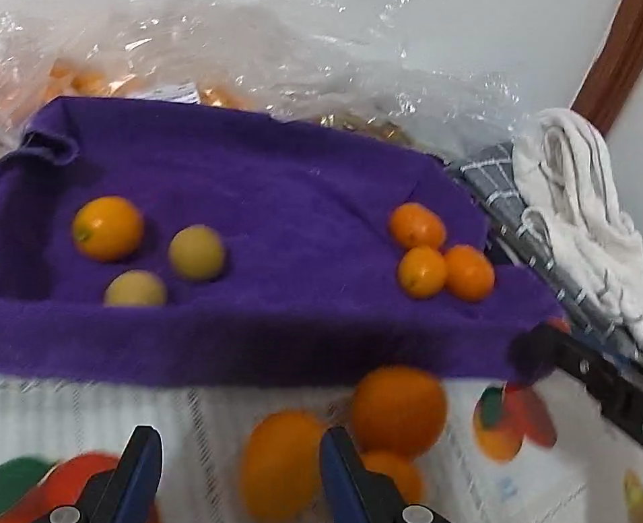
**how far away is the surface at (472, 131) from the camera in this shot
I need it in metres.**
Around 0.425 metres.

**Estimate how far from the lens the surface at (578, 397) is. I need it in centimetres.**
Roughly 26.1 centimetres from the viewpoint.

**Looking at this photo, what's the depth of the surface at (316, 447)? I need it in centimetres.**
13.2 centimetres.

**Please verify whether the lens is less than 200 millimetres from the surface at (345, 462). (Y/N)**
Y

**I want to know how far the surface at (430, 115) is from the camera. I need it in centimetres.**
Its depth is about 36.0 centimetres.

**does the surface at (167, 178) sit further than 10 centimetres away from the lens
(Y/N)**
Y

